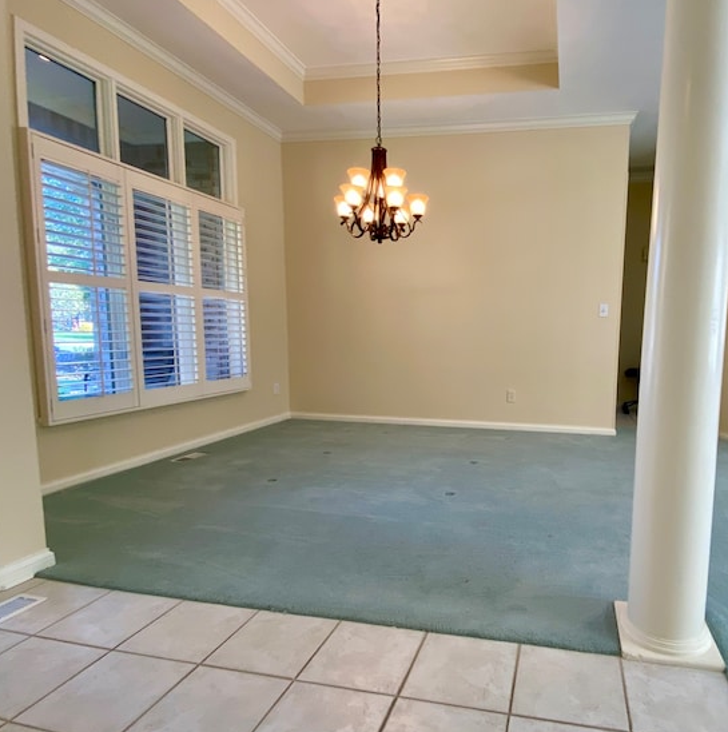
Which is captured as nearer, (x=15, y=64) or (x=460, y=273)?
(x=15, y=64)

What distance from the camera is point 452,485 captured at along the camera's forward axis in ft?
11.2

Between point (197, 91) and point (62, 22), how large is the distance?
4.21 ft

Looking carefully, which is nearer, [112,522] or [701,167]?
[701,167]

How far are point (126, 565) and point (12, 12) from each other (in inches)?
117

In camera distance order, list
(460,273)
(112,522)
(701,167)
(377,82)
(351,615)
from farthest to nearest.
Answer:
(460,273), (377,82), (112,522), (351,615), (701,167)

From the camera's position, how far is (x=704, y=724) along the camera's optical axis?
4.39 feet

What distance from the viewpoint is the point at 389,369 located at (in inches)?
221

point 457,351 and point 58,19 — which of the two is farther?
point 457,351

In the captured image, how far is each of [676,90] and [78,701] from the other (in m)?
2.36

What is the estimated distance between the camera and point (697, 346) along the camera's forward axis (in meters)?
1.52

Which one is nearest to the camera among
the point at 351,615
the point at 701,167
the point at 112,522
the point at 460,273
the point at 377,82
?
the point at 701,167

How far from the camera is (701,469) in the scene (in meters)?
1.56

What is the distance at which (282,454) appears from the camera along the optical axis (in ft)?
13.9

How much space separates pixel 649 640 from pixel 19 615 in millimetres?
2109

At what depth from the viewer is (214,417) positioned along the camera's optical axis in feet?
15.5

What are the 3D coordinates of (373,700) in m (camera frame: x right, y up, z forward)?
(0.02, -0.91, 1.42)

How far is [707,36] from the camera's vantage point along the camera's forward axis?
1.47m

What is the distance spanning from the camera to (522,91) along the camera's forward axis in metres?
4.44

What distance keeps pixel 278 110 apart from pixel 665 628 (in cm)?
490

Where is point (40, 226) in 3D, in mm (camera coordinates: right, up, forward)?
(-1852, 798, 2975)

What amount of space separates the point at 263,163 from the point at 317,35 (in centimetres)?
150

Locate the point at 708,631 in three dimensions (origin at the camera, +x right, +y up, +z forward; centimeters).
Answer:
(109, -84, 170)
